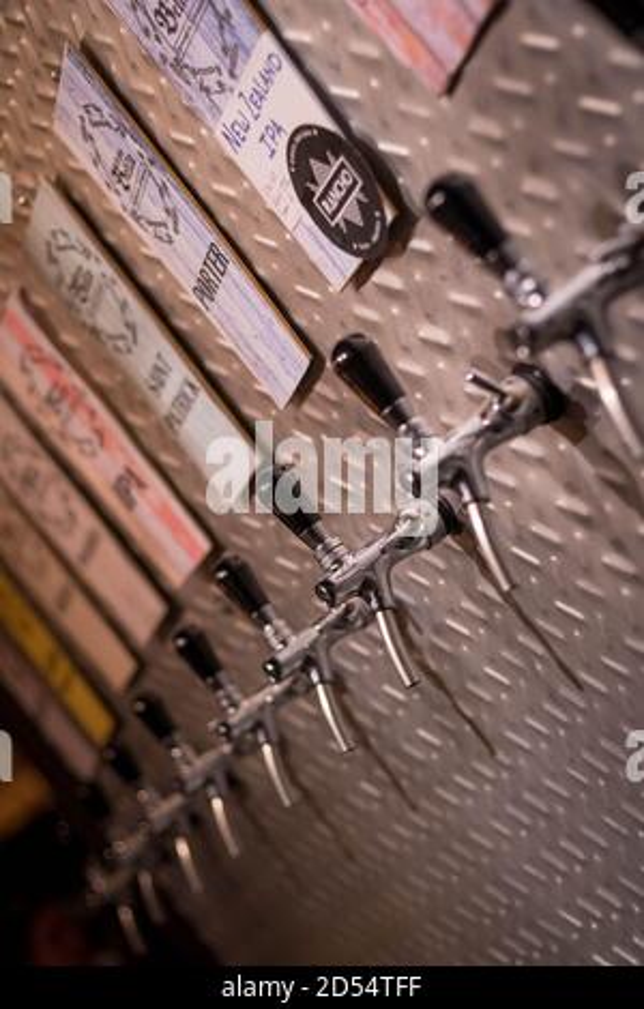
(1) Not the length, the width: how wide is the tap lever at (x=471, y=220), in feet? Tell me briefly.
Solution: Something like 0.1 feet.
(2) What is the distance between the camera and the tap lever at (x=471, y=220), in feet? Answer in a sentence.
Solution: The depth is 3.7 feet.
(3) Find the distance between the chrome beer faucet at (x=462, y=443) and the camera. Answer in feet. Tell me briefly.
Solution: Looks like 4.0 feet.
